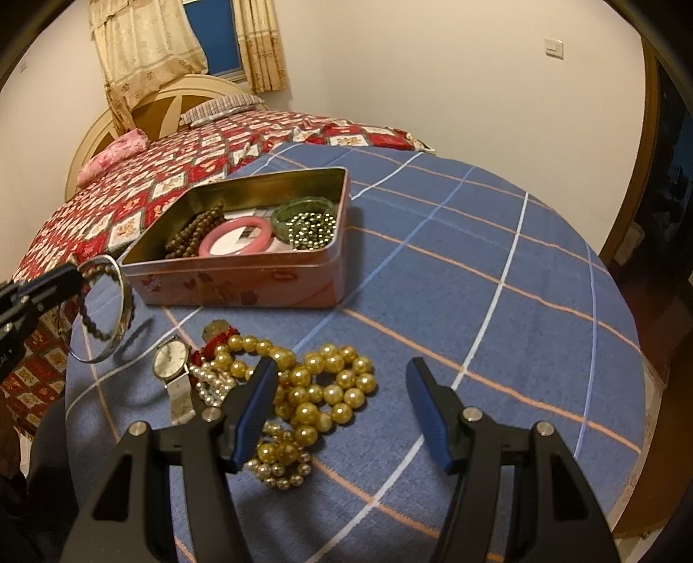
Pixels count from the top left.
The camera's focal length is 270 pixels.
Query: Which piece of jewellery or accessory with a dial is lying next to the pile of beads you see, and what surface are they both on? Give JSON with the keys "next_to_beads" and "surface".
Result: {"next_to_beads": "wristwatch", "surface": "blue checked tablecloth"}
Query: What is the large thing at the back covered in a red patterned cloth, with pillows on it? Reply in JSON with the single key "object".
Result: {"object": "bed"}
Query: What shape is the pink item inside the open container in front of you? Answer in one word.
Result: Ring
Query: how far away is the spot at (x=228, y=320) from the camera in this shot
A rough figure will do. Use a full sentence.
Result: As far as I can tell, the spot at (x=228, y=320) is 18 centimeters from the camera.
